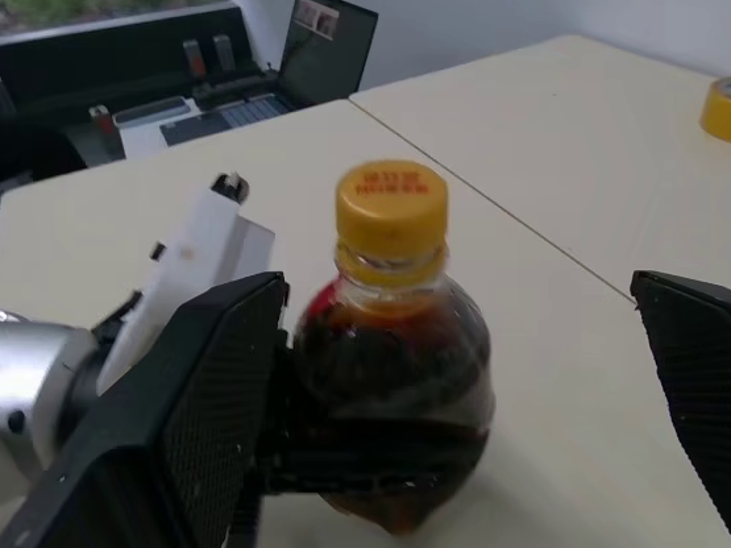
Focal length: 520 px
Suppose a depth sensor's output is colored so far things are bright and near things are dark. Which of the laptop or the yellow cap at column 393, row 199 shows up darker?
the yellow cap
Does the laptop fail to be nearer the lens than the yellow cap at column 393, row 199?
yes
